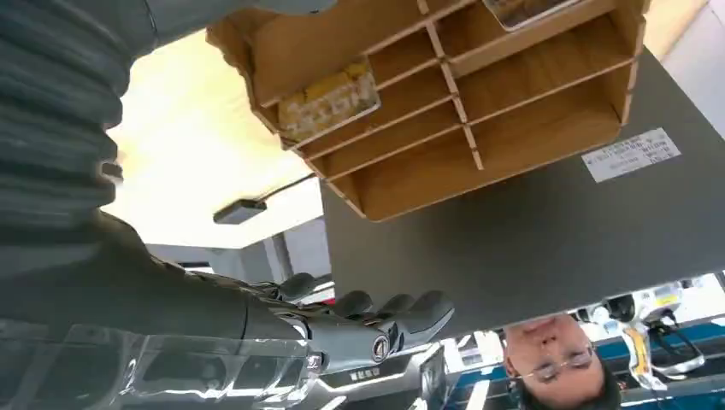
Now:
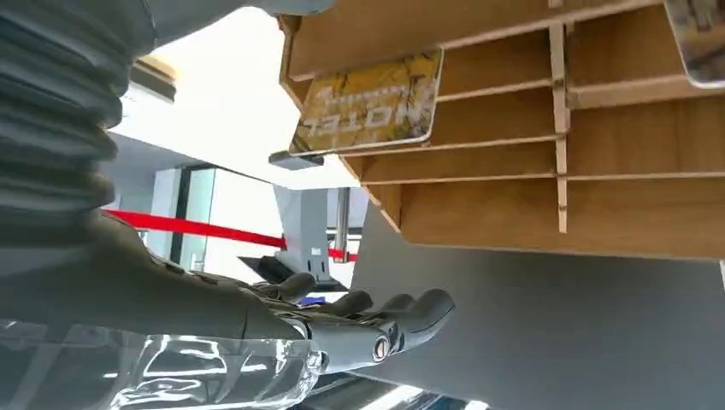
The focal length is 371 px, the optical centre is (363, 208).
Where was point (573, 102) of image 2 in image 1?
[454, 72]
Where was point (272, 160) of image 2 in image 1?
[217, 218]
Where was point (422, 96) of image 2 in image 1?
[365, 85]
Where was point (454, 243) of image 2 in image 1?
[409, 207]
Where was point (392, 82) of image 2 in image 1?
[340, 84]
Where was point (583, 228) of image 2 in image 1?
[494, 162]
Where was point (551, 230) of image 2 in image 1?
[473, 172]
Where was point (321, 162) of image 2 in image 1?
[263, 207]
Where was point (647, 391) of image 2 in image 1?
[577, 267]
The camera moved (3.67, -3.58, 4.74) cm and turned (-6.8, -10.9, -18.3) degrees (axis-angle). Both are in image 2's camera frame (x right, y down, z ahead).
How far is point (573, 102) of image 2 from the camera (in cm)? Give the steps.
Match in image 1: (454, 72)
Lens distortion: small
Corrected for the turn = (454, 72) rotated by (6.8, 10.9, 18.3) degrees = (592, 60)
Parallax in y = 60 − 102 = -42 px
Pixels from centre = 60 − 208 = -148 px
Depth = (focal length × move down − pixels from centre × move ahead) ÷ parallax = (371 × (-3.58) − (-148) × 4.74) ÷ (-42) = (-1328.18 − (-701.52)) ÷ (-42) = -626.66 ÷ (-42) = 14.9 cm
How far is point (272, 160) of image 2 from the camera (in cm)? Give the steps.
Match in image 1: (217, 218)
Lens distortion: small
Corrected for the turn = (217, 218) rotated by (6.8, 10.9, 18.3) degrees = (302, 142)
Parallax in x = 302 − 272 = 30 px
Pixels from centre = 302 − 363 = -61 px
Depth = (focal length × move right − pixels from centre × move ahead) ÷ parallax = (371 × 3.67 − (-61) × 4.74) ÷ 30 = (1361.57 − (-289.14)) ÷ 30 = 1650.71 ÷ 30 = 55.0 cm
